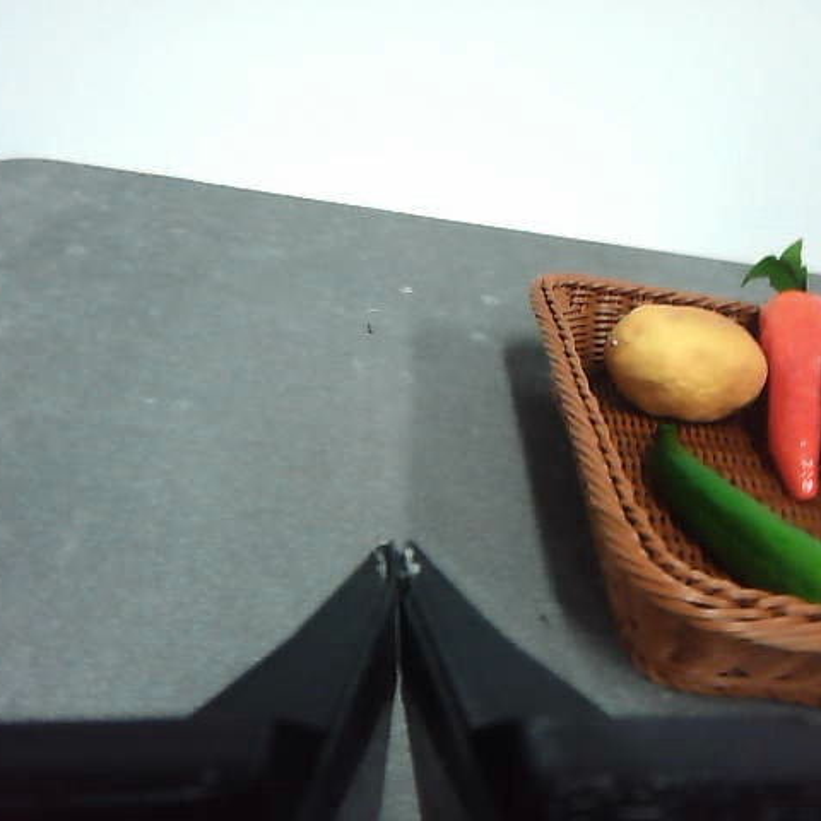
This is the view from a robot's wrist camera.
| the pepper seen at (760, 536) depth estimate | 31cm. |
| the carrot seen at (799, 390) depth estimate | 41cm. |
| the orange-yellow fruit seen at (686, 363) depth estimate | 40cm. |
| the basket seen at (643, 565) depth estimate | 25cm. |
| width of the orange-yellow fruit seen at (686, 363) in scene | 9cm. |
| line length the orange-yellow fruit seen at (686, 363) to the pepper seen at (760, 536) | 12cm. |
